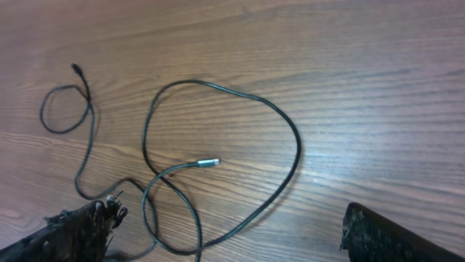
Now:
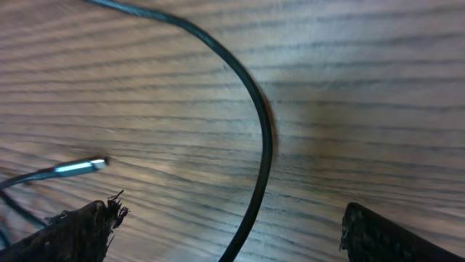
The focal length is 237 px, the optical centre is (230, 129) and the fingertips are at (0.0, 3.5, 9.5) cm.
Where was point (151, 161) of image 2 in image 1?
[242, 161]
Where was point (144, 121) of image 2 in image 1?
[241, 141]
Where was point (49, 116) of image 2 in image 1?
[192, 140]
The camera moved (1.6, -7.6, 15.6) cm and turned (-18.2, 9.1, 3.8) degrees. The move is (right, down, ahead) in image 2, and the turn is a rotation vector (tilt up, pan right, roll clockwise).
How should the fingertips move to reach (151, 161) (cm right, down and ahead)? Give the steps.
Same point in image 1: (242, 161)
Lens distortion: small
Corrected for the turn = (242, 161) rotated by (18.2, -9.1, -3.8) degrees = (203, 85)
Disparity in y = 85 − 161 = -76 px
Pixels from centre = 85 − 129 = -44 px
Depth = (focal length × move down − pixels from centre × move ahead) ÷ disparity = (237 × (-7.6) − (-44) × 15.6) ÷ (-76) = (-1801.2 − (-686.4)) ÷ (-76) = -1114.8 ÷ (-76) = 14.7 cm
Right of the camera = (x − centre x) × depth ÷ focal length = (151 − 230) × 14.7 ÷ 237 = -4.9 cm
Down from the camera = (y − centre y) × depth ÷ focal length = (161 − 129) × 14.7 ÷ 237 = 2.0 cm
Offset = (right, down, depth) − fingertips = (-4.9, 2.0, 14.7) − (0.0, 3.5, 9.5) = (-4.9, -1.5, 5.2) cm
Between the fingers? no
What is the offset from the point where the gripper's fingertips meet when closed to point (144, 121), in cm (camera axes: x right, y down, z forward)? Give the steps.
Same point in image 1: (241, 141)
Lens distortion: small
Corrected for the turn = (241, 141) rotated by (18.2, -9.1, -3.8) degrees = (201, 64)
Disparity in x = 201 − 144 = 57 px
Pixels from centre = 201 − 230 = -29 px
Depth = (focal length × move right − pixels from centre × move ahead) ÷ disparity = (237 × 1.6 − (-29) × 15.6) ÷ 57 = (379.2 − (-452.4)) ÷ 57 = 831.6 ÷ 57 = 14.6 cm
Right of the camera = (x − centre x) × depth ÷ focal length = (144 − 230) × 14.6 ÷ 237 = -5.3 cm
Down from the camera = (y − centre y) × depth ÷ focal length = (121 − 129) × 14.6 ÷ 237 = -0.5 cm
Offset = (right, down, depth) − fingertips = (-5.3, -0.5, 14.6) − (0.0, 3.5, 9.5) = (-5.3, -4.0, 5.1) cm
Between the fingers? no
